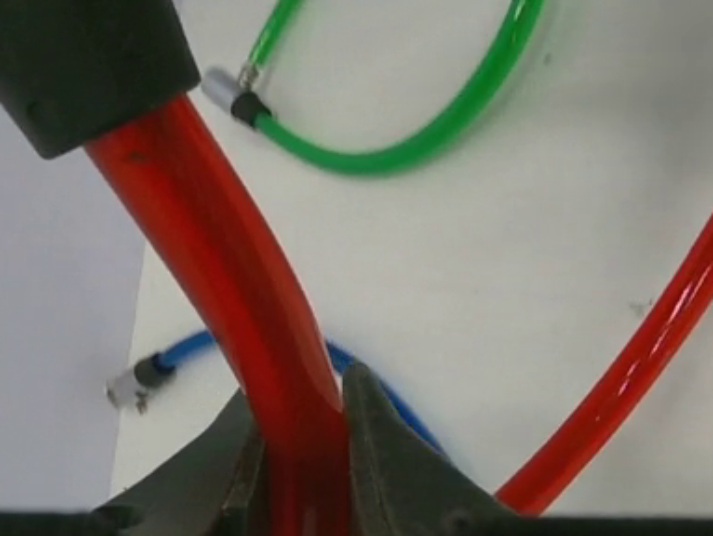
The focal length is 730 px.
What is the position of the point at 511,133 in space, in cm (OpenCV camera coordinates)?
(6.6, -5.8, 31.5)

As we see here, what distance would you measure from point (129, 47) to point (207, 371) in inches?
16.75

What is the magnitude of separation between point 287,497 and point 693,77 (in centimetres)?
22.2

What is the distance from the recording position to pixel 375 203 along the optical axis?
1.234 ft

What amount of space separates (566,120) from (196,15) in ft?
1.250

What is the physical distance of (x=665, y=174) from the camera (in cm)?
25.9

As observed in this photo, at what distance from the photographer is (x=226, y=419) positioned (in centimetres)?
10.7

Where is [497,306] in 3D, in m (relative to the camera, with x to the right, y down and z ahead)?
(0.059, 0.016, 0.306)

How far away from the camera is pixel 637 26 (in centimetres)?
27.6

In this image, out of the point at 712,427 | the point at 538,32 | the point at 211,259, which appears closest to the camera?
the point at 211,259

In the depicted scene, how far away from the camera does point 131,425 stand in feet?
1.833

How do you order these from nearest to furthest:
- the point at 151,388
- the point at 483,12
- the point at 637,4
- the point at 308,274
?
the point at 637,4, the point at 483,12, the point at 308,274, the point at 151,388

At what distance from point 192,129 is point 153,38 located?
11mm

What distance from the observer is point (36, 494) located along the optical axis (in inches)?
21.17

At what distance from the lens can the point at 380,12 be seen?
1.298 ft

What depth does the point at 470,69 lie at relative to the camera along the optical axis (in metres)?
0.339

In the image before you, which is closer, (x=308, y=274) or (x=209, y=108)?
(x=308, y=274)

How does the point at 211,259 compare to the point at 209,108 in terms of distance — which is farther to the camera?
the point at 209,108

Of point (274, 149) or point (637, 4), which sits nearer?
point (637, 4)

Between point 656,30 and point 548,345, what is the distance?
123mm

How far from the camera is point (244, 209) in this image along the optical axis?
85 millimetres

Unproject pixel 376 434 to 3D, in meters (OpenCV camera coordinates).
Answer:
(0.003, 0.023, 0.101)
